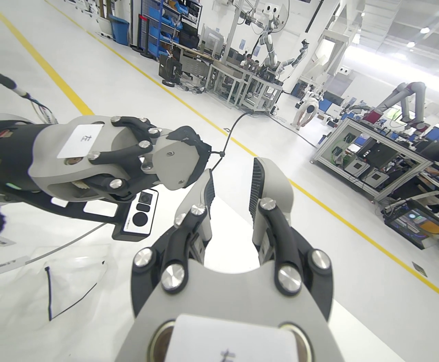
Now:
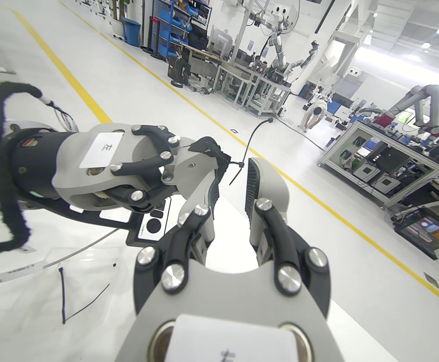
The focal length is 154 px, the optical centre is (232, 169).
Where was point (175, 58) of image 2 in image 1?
[165, 57]
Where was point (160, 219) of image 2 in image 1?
[147, 213]
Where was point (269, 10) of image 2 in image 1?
[260, 9]
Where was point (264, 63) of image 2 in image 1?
[256, 62]
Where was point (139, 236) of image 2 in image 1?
[124, 229]
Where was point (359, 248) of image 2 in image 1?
[351, 241]
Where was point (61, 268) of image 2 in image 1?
[47, 268]
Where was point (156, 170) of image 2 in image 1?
[136, 159]
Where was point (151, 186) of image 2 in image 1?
[132, 176]
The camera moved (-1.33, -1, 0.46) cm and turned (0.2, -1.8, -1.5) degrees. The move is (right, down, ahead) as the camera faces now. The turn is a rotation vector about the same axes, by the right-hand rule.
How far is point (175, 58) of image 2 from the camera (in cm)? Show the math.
In image 1: (165, 57)
Lens distortion: small
With the camera's turn undone = (165, 57) rotated by (-0.2, 1.8, 1.5) degrees = (174, 58)
Shift in x = 174 − 175 = -1 px, too small to triangulate
Depth by eye ≈ 322.3 cm
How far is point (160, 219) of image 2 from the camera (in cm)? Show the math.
In image 1: (147, 213)
Lens distortion: small
With the camera's turn undone = (147, 213) rotated by (-0.2, 1.8, 1.5) degrees = (152, 211)
Shift in x = 152 − 160 = -8 px, too small to triangulate
Depth by eye ≈ 20.4 cm
